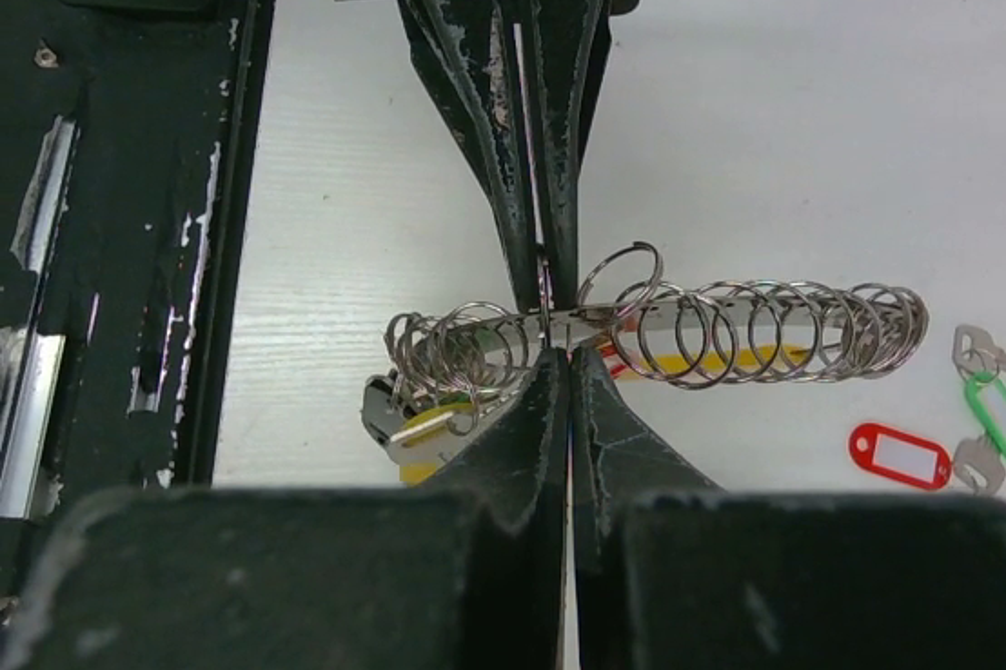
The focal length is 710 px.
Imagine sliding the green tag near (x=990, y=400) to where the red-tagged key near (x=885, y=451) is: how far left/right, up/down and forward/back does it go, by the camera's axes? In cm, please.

Left 5.8 cm; down 2.0 cm; back 1.7 cm.

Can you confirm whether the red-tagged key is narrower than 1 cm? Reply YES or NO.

NO.

